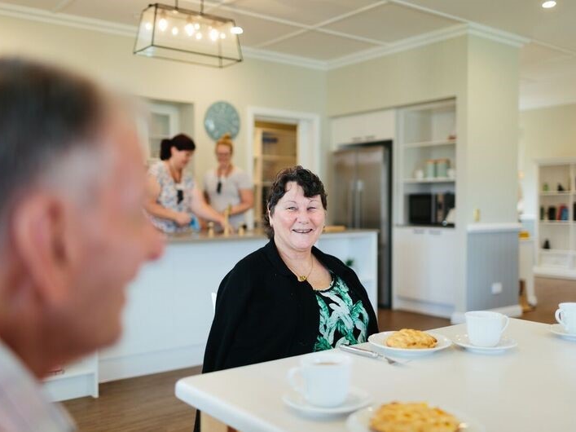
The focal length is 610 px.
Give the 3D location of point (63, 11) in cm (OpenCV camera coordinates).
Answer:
(-189, -173, 517)

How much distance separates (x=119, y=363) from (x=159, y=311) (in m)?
0.40

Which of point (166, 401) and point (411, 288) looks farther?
point (411, 288)

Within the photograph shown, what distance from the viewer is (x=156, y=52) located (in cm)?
428

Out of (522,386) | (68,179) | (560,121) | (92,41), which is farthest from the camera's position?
(560,121)

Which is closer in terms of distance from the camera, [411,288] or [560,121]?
[411,288]

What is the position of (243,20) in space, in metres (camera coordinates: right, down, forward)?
(-0.40, -1.73, 5.40)

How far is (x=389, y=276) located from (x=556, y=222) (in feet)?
14.2

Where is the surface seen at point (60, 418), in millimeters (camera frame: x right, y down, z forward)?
(-175, 156, 472)

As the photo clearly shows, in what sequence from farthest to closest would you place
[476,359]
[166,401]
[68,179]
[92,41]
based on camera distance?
[92,41] → [166,401] → [476,359] → [68,179]

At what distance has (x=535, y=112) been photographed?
32.2ft

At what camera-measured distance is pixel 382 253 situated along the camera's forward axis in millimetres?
6498

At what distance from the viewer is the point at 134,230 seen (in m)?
0.48

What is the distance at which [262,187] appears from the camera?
7.28 m

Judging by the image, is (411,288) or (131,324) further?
(411,288)

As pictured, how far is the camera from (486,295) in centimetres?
582

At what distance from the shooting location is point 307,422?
3.42ft

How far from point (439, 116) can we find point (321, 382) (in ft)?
19.2

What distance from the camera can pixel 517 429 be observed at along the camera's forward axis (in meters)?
1.02

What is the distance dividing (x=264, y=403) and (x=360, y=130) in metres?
5.83

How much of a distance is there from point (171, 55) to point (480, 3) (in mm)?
2501

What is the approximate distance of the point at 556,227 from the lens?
963 cm

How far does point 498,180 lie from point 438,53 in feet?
4.44
